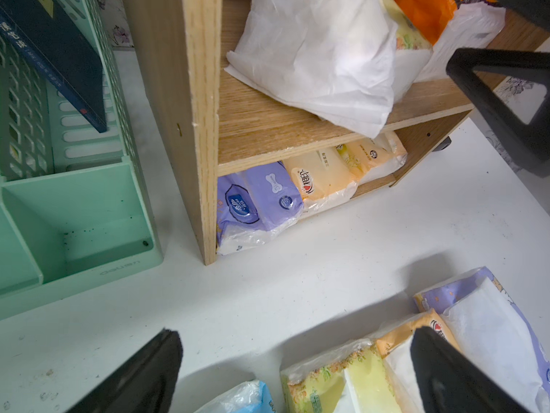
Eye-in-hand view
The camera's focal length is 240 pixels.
The distance from the camera to pixel column 282, row 358 is 10.3 inches.
The direct distance between pixel column 9, row 287 and pixel column 490, row 326 works out to 17.8 inches.
Weighing pixel column 342, row 104 against pixel column 490, row 326 for camera distance, the nearer is pixel column 342, row 104.
Seen from the camera, pixel column 144, row 286 lies at a depth of 10.5 inches.
Of pixel column 9, row 287 and pixel column 317, row 80, the camera is farther from pixel column 9, row 287.
